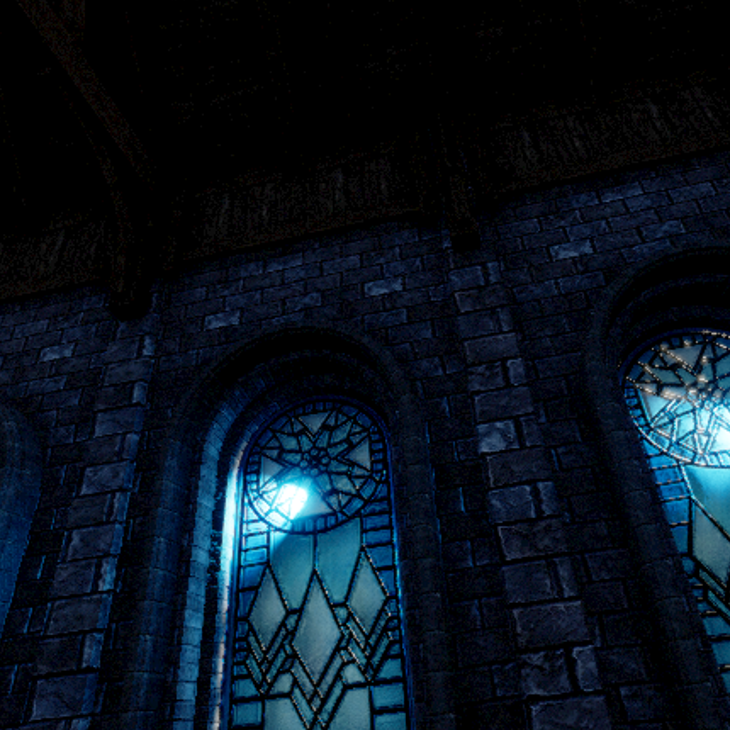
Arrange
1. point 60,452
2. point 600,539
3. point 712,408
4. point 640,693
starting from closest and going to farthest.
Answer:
point 640,693
point 600,539
point 712,408
point 60,452

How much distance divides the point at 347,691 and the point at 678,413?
3.01 meters

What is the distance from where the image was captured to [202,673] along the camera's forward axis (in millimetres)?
3505

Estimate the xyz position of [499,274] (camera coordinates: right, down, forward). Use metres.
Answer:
(1.09, -0.71, 4.35)

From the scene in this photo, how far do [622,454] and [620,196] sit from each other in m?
2.58

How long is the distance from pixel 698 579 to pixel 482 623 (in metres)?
1.44

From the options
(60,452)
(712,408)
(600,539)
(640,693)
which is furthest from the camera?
(60,452)

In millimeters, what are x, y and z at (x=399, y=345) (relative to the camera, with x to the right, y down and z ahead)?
(287, -139, 4280)

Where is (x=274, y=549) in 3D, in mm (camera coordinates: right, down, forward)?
(-662, 1374, 3987)

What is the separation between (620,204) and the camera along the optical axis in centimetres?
454

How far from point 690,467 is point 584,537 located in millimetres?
1083

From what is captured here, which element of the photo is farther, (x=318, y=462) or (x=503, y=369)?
(x=318, y=462)

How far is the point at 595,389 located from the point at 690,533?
1154 millimetres

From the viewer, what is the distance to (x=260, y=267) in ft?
17.0

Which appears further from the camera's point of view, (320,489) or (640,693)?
(320,489)

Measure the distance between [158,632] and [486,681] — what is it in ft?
6.48

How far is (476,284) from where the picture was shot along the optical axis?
4.35 metres

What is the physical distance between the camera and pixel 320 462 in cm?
431

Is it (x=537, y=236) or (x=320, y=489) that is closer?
(x=320, y=489)

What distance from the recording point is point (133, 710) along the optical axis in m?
2.96

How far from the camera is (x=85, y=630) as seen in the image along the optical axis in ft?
11.5

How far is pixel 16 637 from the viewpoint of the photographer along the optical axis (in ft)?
12.1

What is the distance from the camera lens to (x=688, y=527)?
3303 millimetres
